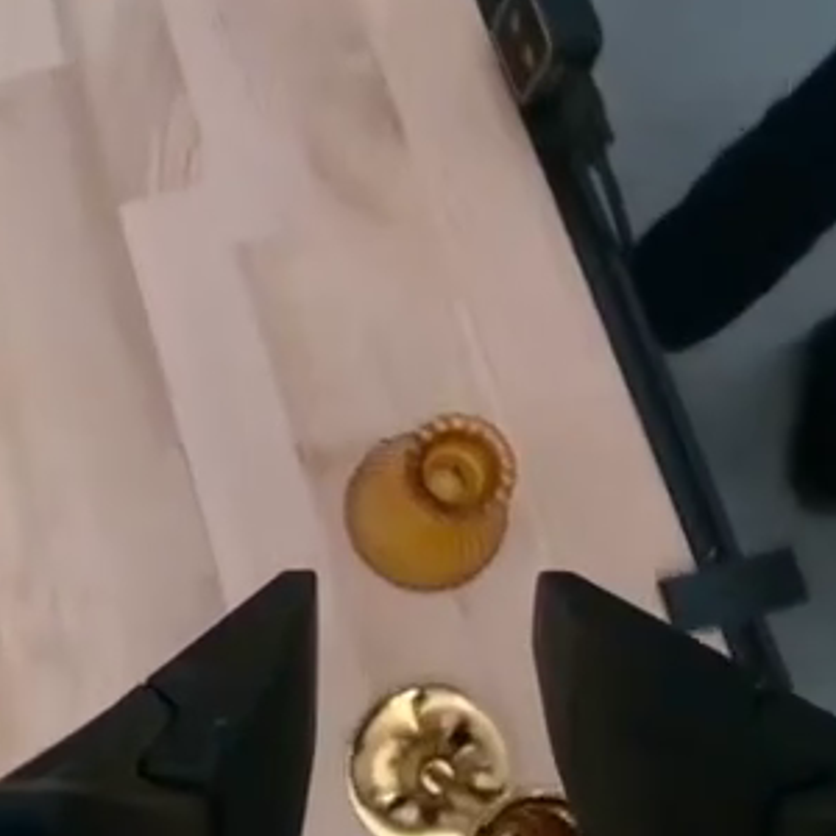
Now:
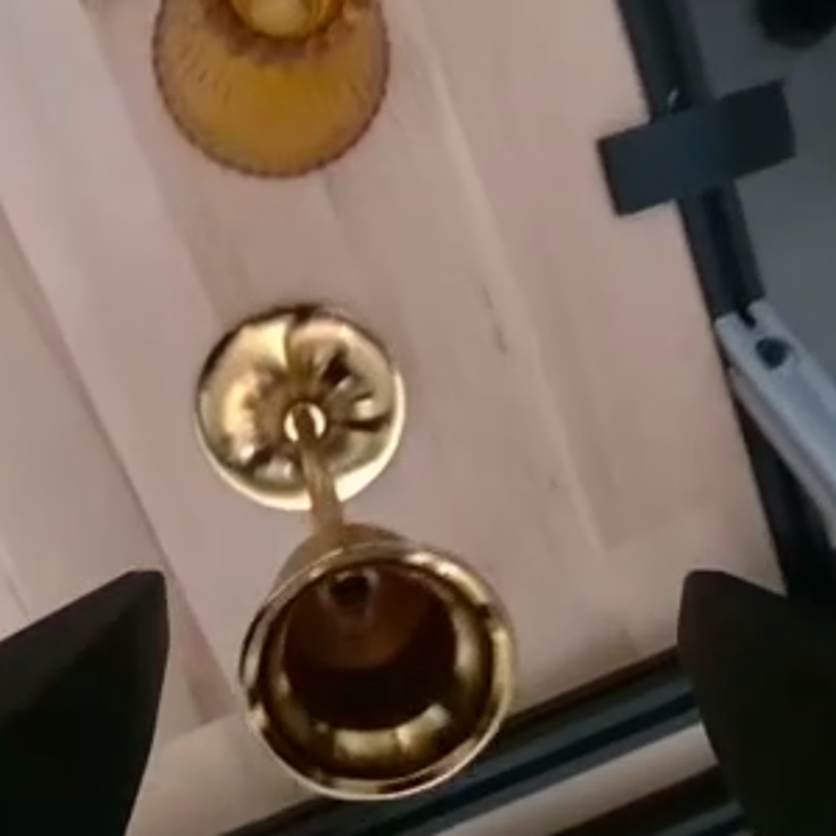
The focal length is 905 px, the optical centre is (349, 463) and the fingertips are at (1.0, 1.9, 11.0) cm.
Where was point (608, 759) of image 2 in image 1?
out of view
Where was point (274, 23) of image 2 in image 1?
[443, 494]
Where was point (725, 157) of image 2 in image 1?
[755, 598]
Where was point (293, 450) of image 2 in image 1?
[429, 802]
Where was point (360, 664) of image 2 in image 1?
out of view
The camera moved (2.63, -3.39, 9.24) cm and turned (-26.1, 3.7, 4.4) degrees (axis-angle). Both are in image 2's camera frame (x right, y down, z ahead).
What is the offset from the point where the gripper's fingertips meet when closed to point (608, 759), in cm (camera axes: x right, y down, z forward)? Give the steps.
In image 1: out of view, so can't triangulate
Depth ≈ 31.7 cm
Right of the camera = (x - centre x) × depth / focal length = (608 - 349) × 31.7 / 905 = 9.1 cm
Down from the camera = (y - centre y) × depth / focal length = (759 - 463) × 31.7 / 905 = 10.4 cm
From the fingertips = (right, down, depth) - fingertips = (9.1, 10.4, 31.7) - (1.0, 1.9, 11.0) = (8.1, 8.5, 20.7) cm
Between the fingers? no
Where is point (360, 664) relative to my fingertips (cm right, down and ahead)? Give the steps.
In image 1: out of view, so can't triangulate
Depth ≈ 11.9 cm
Right of the camera = (x - centre x) × depth / focal length = (360 - 349) × 11.9 / 905 = 0.1 cm
Down from the camera = (y - centre y) × depth / focal length = (664 - 463) × 11.9 / 905 = 2.6 cm
From the fingertips = (right, down, depth) - fingertips = (0.1, 2.6, 11.9) - (1.0, 1.9, 11.0) = (-0.9, 0.7, 0.9) cm
Between the fingers? maybe
